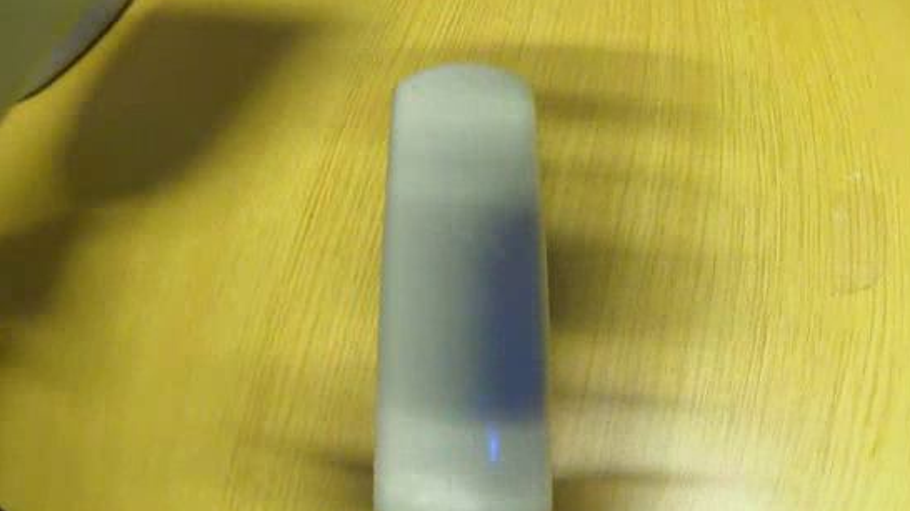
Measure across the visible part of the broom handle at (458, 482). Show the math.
Real size: about 3.5 cm
Edges: (375, 482), (550, 482)
Apparent size = 550 - 375 = 175 px
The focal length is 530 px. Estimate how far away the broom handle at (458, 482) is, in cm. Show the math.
Depth = focal length * real size / apparent size = 530 * 3.5 / 175 = 10.6 cm
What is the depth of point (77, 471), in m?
0.21
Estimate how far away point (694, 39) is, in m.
0.20
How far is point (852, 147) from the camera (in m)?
0.17
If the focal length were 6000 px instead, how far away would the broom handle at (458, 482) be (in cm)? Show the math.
Depth = focal length * real size / apparent size = 6000 * 3.5 / 175 = 120.0 cm
